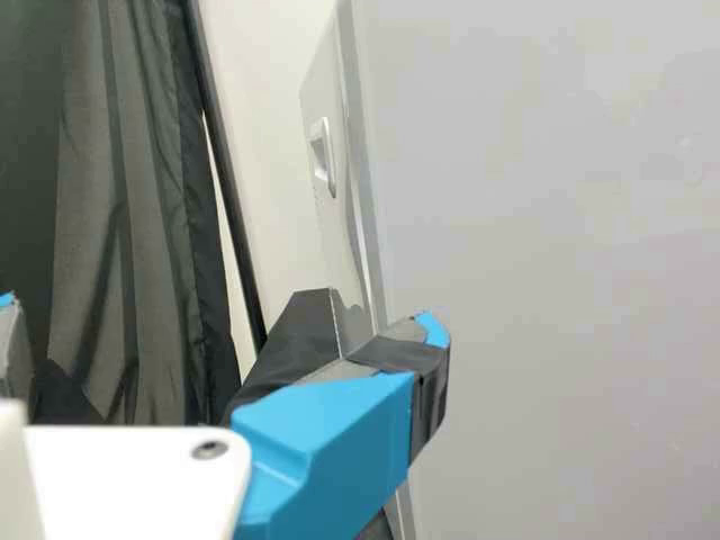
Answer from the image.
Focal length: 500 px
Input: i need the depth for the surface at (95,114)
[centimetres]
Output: Estimated at 75.0 centimetres.
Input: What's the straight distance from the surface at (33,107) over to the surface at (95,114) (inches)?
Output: I get 3.6 inches.
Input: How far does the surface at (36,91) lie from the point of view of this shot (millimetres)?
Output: The surface at (36,91) sits about 749 millimetres away.
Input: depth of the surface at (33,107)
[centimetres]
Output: 75.1 centimetres.
